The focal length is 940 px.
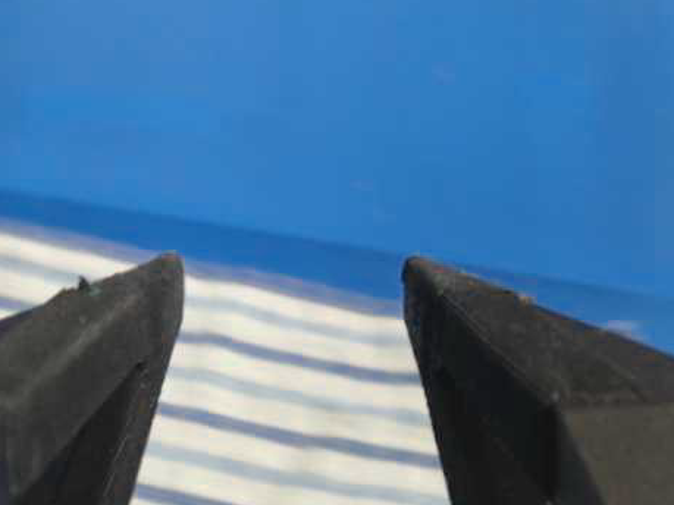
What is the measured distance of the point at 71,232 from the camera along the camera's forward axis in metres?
0.32

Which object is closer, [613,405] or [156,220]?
[613,405]

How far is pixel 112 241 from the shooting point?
0.32 meters

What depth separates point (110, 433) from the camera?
0.440ft

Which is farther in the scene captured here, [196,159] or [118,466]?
[196,159]

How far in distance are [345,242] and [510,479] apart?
21.2 cm

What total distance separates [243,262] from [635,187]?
0.16m

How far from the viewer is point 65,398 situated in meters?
0.10

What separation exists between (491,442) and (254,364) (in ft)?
0.59

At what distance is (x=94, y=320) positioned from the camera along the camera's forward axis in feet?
0.40

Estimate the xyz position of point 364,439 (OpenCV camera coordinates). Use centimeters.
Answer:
(0.9, 6.0, 30.0)

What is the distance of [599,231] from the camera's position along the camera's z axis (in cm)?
35.8

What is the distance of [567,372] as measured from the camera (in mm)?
104

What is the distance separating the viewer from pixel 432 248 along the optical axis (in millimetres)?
342

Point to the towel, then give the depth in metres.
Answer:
(287, 410), 0.301 metres

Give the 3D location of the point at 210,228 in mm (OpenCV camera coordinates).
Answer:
(-45, -9, 333)

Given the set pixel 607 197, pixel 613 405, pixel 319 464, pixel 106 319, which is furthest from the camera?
pixel 607 197

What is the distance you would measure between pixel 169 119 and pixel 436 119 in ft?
0.35
